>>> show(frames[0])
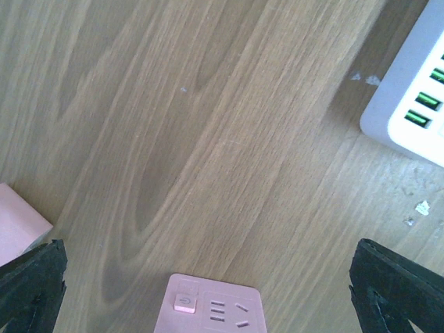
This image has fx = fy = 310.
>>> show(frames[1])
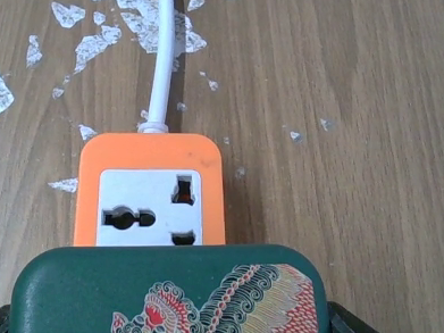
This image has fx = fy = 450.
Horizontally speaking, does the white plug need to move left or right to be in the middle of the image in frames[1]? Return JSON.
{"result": "right"}
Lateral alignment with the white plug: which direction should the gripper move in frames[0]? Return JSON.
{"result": "right"}
